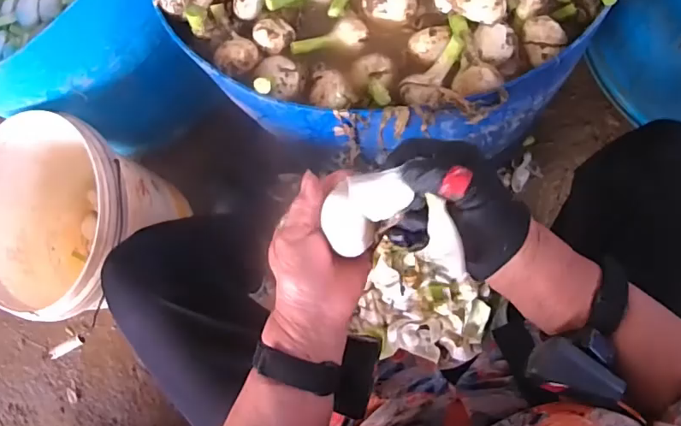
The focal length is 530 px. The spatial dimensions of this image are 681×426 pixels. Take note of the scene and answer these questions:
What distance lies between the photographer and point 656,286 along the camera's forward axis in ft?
1.513

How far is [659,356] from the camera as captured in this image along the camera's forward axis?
0.310 m

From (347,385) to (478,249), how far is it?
5.85 inches

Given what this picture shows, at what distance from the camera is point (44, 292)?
74.2 cm

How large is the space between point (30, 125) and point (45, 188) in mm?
124

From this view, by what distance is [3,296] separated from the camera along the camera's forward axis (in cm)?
64.9

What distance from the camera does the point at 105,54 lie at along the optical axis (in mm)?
627

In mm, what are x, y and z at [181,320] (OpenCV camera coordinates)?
(-140, 100, 449)

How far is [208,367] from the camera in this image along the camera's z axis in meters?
0.448

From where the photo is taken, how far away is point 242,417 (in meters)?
0.358

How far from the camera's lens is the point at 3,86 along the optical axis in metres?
0.566

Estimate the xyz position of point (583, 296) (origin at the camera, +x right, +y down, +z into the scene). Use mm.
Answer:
(166, 64, 334)

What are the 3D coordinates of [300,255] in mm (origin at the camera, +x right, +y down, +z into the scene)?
(-28, 31, 372)

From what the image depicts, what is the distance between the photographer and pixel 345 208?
37.1 centimetres
